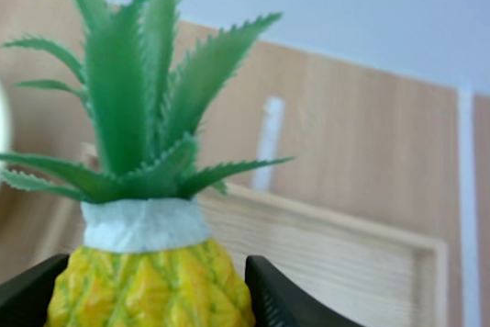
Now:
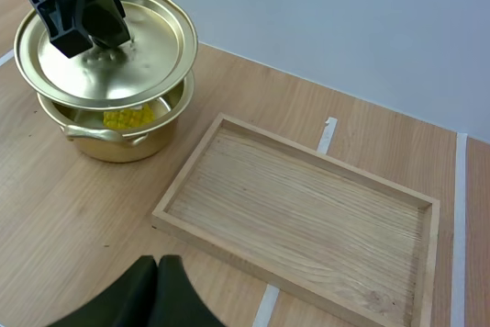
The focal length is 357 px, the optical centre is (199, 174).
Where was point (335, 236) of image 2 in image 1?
out of view
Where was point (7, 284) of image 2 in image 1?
out of view
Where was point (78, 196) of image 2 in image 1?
out of view
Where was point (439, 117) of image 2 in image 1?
[435, 70]
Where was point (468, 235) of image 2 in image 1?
[482, 274]
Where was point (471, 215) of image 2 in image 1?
[484, 237]
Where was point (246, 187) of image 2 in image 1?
hidden
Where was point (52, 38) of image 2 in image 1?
out of view
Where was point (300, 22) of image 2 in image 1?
out of view
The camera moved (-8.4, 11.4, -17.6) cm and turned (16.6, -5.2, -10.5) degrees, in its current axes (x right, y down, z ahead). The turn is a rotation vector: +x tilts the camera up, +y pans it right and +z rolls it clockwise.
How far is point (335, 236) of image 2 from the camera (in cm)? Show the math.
Same point in image 1: out of view, so can't triangulate
Estimated depth ≈ 35.7 cm
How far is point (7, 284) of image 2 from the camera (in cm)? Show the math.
Same point in image 1: out of view, so can't triangulate
Estimated depth ≈ 31.6 cm
